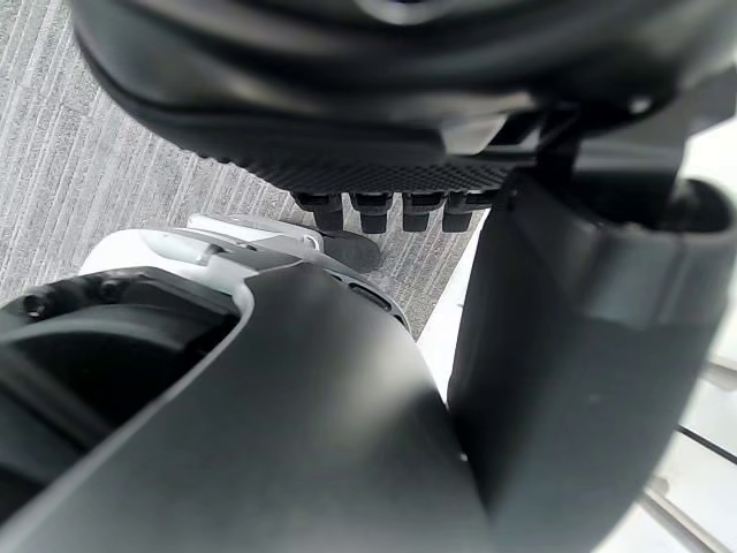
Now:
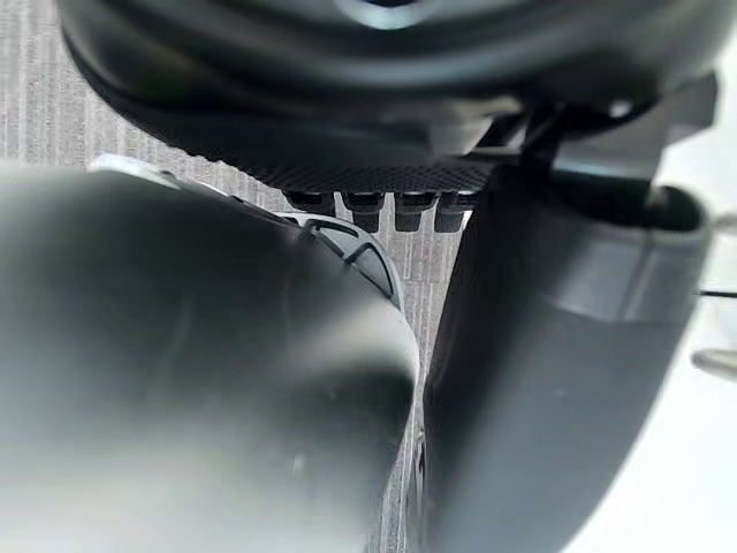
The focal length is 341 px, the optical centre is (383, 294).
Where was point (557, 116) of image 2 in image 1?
on the gripper
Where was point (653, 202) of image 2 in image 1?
on the gripper
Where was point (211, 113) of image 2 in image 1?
on the gripper
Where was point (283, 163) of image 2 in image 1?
on the gripper
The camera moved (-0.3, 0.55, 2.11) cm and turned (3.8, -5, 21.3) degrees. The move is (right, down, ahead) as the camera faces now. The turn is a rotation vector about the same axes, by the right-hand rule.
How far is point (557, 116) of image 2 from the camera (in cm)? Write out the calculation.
Match in image 1: it moves with the camera, so can't triangulate
Depth by eye ≈ 5.2 cm
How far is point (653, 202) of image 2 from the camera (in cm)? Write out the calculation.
Match in image 1: it moves with the camera, so can't triangulate
Depth by eye ≈ 5.0 cm
